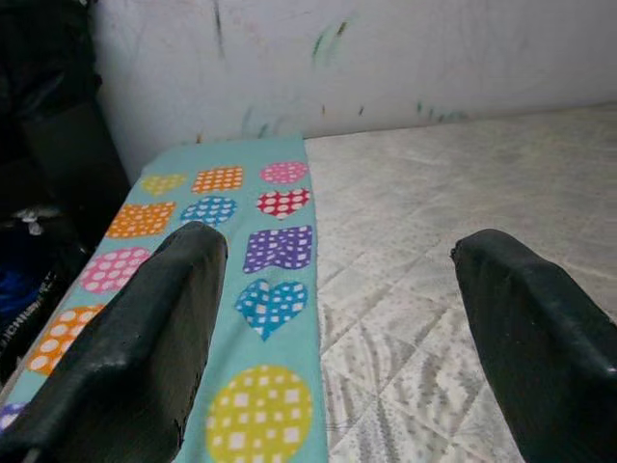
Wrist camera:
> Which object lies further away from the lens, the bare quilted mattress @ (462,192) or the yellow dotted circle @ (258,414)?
bare quilted mattress
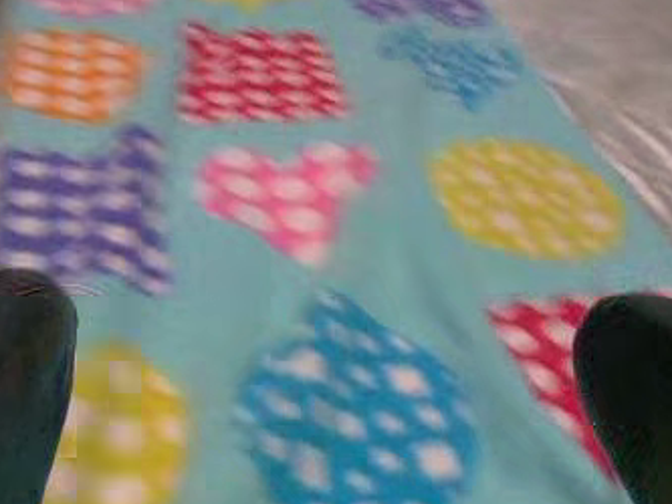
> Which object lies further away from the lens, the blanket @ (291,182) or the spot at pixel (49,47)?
spot at pixel (49,47)
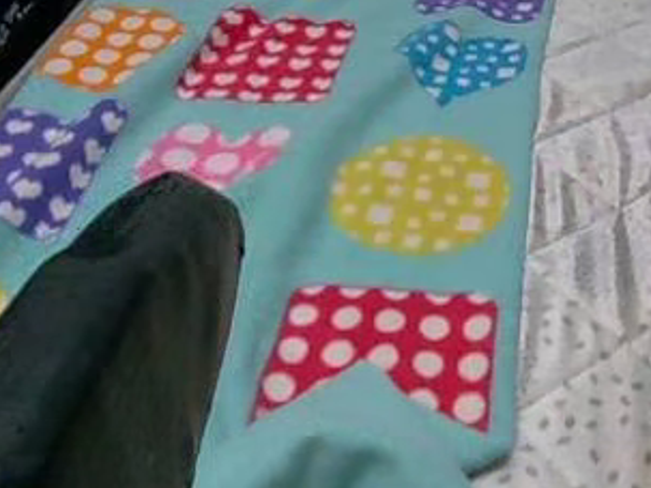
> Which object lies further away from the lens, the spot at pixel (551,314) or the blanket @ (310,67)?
blanket @ (310,67)
